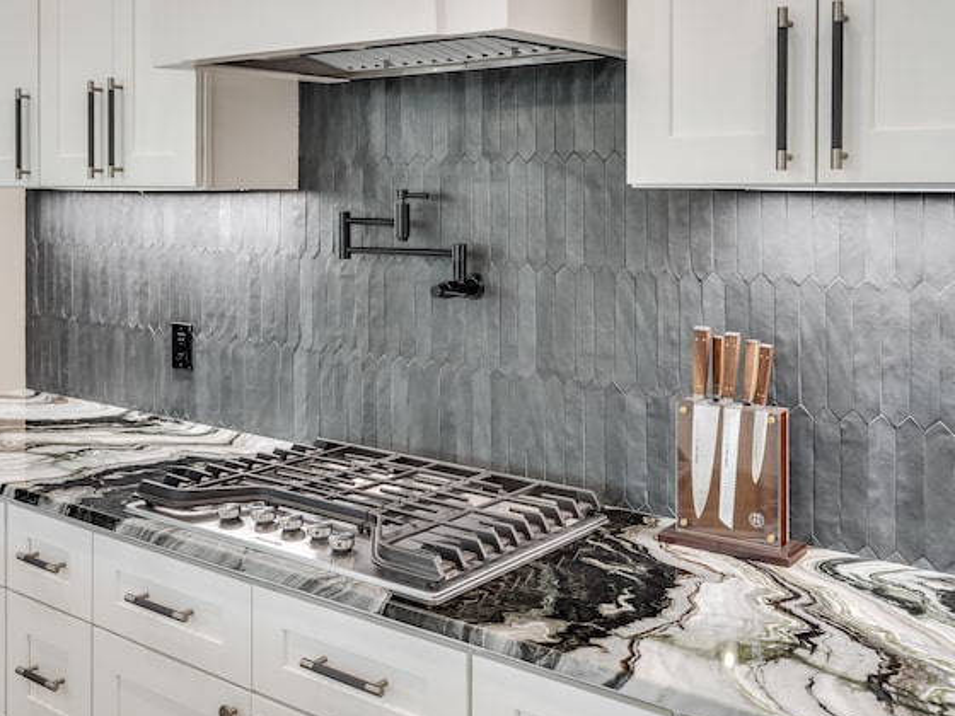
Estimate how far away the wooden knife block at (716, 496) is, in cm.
192.9
